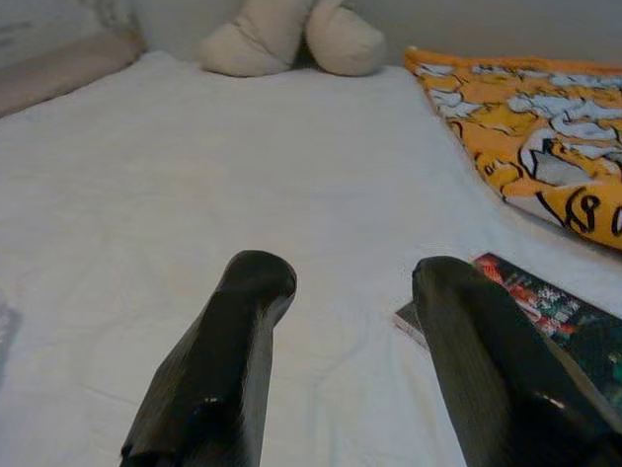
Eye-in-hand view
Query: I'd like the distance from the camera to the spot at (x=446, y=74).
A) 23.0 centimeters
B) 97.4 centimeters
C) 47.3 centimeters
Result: B) 97.4 centimeters
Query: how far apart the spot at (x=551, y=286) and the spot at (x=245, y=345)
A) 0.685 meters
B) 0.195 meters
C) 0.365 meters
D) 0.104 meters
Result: C) 0.365 meters
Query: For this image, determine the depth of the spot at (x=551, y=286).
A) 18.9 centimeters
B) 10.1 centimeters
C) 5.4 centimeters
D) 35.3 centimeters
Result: D) 35.3 centimeters
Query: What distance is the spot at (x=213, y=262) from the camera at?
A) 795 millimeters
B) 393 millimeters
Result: B) 393 millimeters
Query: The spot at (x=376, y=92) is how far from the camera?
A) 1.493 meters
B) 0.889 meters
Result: B) 0.889 meters
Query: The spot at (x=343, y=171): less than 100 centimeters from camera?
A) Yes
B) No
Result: A) Yes
